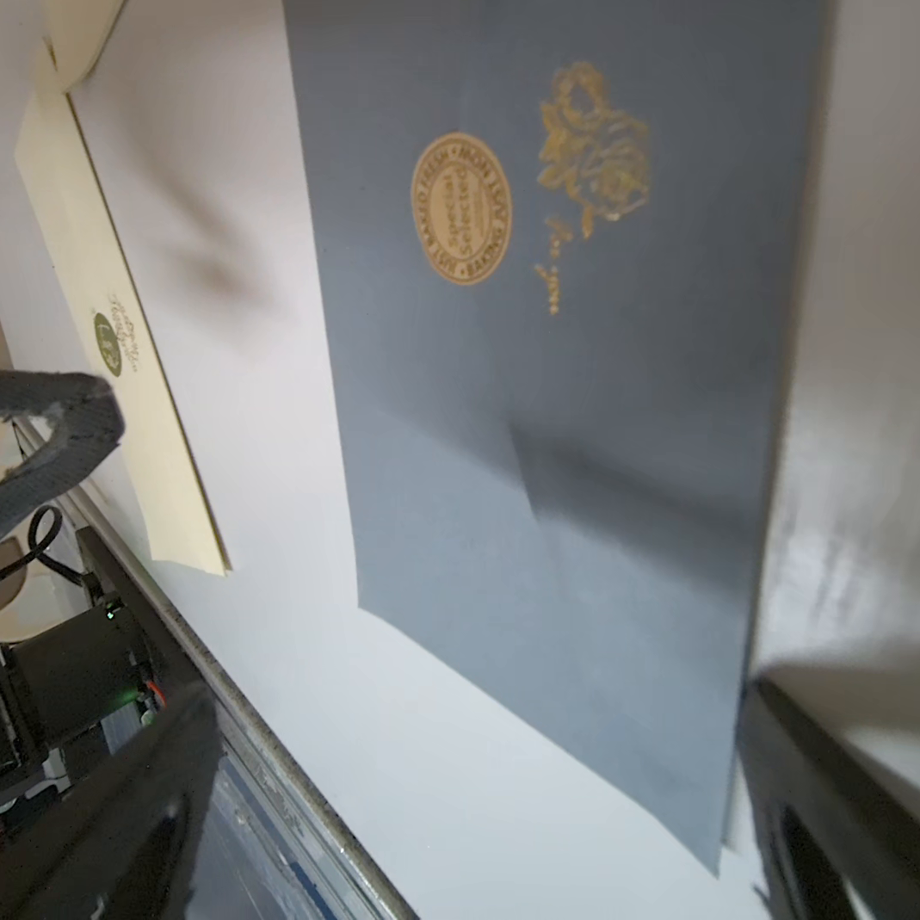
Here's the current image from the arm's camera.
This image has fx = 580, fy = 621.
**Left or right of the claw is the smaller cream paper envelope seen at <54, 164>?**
Left

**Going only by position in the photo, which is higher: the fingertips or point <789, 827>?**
The fingertips

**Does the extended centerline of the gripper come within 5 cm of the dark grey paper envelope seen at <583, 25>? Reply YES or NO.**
NO

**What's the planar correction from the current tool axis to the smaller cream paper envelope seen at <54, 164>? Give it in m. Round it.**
Left 0.20 m, then up 0.06 m

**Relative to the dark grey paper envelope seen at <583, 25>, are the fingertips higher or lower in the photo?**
Lower

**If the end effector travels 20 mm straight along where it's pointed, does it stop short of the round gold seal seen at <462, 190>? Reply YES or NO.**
YES

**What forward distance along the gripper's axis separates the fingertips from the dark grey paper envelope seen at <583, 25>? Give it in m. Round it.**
0.04 m

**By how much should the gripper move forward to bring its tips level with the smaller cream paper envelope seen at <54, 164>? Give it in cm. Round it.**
23 cm

